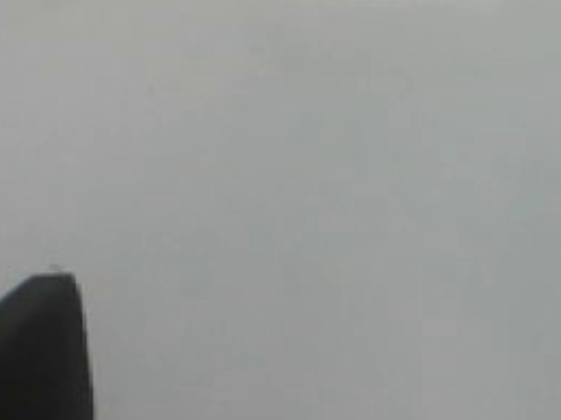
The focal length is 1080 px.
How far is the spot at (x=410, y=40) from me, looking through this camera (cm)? 44.0
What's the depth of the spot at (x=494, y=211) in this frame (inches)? 15.5
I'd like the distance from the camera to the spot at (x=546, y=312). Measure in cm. 37.1
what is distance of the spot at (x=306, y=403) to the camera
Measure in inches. 14.4
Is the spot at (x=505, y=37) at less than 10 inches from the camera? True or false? false
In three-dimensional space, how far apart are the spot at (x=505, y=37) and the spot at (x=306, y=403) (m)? 0.170
